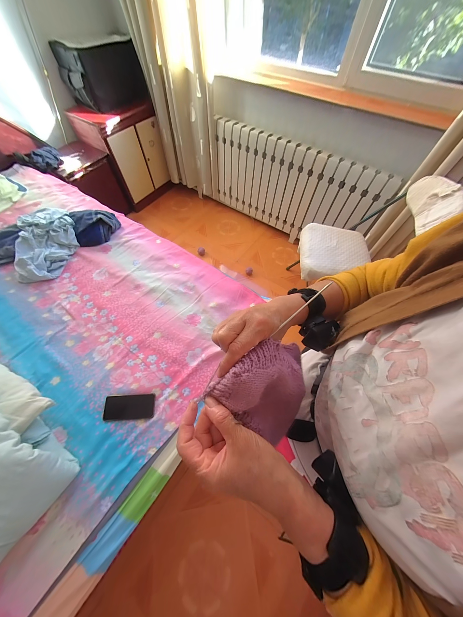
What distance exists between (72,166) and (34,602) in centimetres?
246.1

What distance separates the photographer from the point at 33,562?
1.656ft

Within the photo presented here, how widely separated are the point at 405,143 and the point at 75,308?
1916mm

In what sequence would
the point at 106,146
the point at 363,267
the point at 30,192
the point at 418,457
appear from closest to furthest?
the point at 418,457 → the point at 363,267 → the point at 30,192 → the point at 106,146

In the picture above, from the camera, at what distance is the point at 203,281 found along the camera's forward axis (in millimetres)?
915

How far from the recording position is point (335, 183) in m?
1.226

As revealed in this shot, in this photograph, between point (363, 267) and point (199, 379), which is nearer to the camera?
point (363, 267)

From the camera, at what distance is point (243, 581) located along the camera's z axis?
83.3 cm

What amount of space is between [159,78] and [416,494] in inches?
103.86

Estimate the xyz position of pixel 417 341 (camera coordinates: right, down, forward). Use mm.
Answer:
(172, 30, 184)

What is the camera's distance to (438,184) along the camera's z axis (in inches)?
33.78

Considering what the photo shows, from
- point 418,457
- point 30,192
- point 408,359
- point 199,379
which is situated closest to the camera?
point 418,457

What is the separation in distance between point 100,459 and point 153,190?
2.257 m

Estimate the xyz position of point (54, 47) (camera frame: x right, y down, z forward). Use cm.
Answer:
(-129.2, -190.4, 144.6)

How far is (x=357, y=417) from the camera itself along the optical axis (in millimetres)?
202

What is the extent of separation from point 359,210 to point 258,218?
0.811m

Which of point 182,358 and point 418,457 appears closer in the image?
point 418,457

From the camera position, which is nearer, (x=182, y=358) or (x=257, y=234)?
(x=182, y=358)

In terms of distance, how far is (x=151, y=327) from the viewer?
813mm

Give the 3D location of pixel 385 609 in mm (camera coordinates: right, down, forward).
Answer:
(122, 238, 157)

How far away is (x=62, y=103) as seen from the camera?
1.597 metres

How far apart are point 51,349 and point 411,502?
1.041m

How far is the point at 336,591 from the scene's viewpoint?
0.168 m
